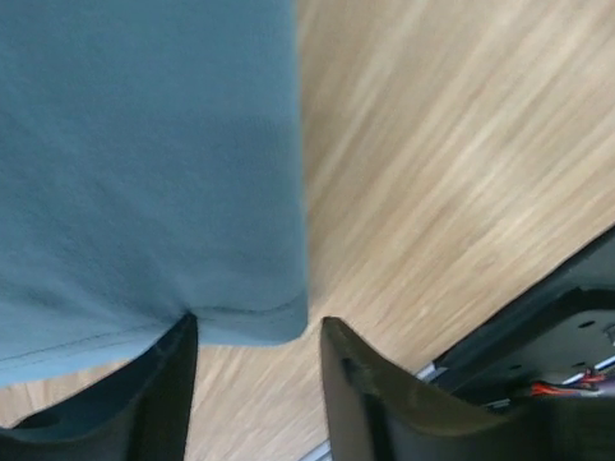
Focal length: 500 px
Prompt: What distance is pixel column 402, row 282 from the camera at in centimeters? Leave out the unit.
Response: 16

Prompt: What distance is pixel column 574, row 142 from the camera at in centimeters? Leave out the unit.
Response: 12

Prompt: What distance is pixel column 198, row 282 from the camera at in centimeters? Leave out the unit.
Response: 13

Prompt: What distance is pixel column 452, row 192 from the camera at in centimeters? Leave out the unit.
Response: 13

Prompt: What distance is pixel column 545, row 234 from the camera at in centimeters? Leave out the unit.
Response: 16

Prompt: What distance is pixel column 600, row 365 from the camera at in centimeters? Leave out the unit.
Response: 26

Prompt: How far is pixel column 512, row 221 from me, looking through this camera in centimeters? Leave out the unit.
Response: 14

